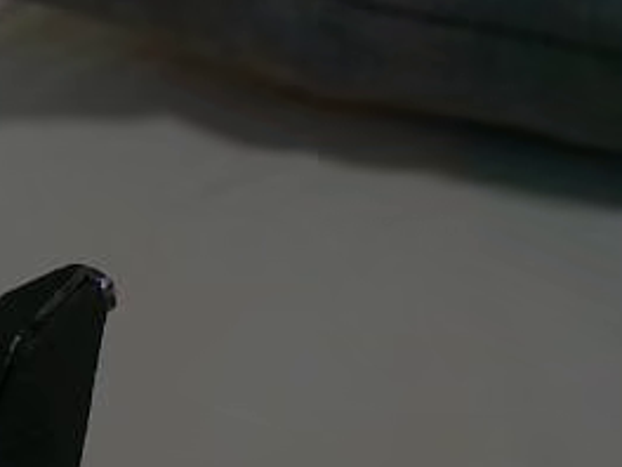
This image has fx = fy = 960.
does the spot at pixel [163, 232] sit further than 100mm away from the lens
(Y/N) Y
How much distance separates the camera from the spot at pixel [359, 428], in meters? 0.228m
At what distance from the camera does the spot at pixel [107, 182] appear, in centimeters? 27.9cm
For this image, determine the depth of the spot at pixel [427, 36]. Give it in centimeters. 21.8cm
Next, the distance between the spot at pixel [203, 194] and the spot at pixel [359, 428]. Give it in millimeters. 83mm
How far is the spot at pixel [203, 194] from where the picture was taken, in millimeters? 273mm
